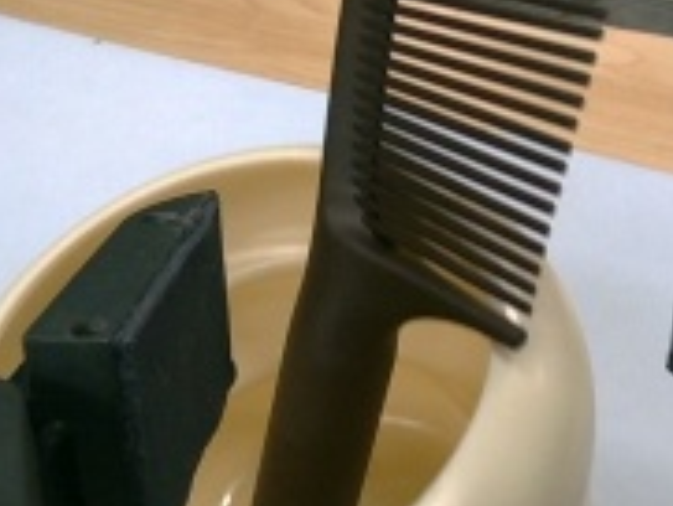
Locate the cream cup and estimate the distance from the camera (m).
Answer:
(403, 466), 0.202 m

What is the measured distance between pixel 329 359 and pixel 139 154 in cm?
23.4

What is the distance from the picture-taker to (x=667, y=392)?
0.676ft

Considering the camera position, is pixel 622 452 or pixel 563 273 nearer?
pixel 622 452

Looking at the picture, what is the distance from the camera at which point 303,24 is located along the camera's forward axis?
1.297 ft

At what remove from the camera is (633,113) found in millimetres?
309

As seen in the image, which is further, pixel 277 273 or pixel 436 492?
pixel 277 273

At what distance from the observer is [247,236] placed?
158 mm

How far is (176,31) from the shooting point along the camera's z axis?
417 millimetres

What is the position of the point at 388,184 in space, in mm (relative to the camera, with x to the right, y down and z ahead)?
(7, -8, 100)

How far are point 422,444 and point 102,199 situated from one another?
0.548 ft

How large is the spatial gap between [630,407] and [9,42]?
335mm

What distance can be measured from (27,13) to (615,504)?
410 mm

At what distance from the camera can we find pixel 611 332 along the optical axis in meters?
0.222

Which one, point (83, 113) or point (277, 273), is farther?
point (83, 113)

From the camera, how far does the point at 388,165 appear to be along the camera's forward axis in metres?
0.100

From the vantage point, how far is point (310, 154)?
147 millimetres

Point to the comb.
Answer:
[455, 139]

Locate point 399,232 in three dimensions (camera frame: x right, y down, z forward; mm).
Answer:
(8, -3, 100)
